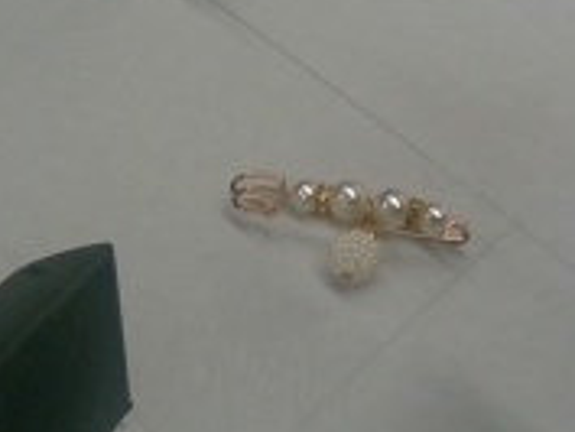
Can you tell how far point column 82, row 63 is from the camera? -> 0.213 m
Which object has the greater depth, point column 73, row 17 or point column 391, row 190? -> point column 73, row 17
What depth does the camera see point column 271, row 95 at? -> 0.197 m
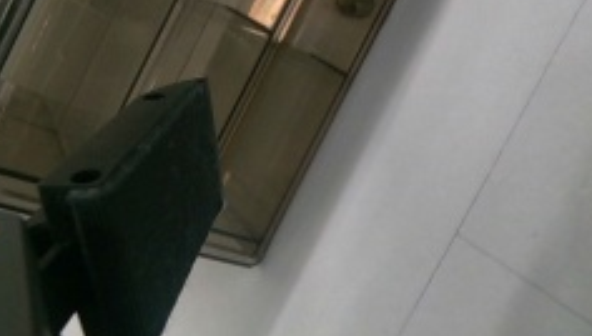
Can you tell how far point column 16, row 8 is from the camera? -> 0.155 m
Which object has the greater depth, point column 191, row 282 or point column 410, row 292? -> point column 191, row 282
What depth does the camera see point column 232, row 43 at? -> 0.181 m
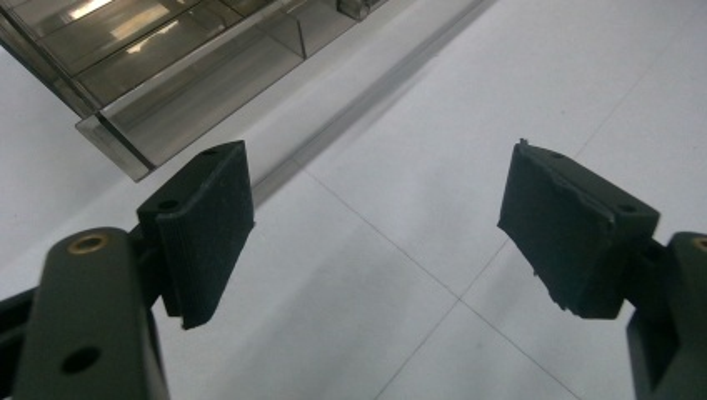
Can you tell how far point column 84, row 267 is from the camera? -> 0.064 m
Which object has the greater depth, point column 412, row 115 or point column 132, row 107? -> point column 412, row 115
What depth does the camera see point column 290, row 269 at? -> 0.137 m
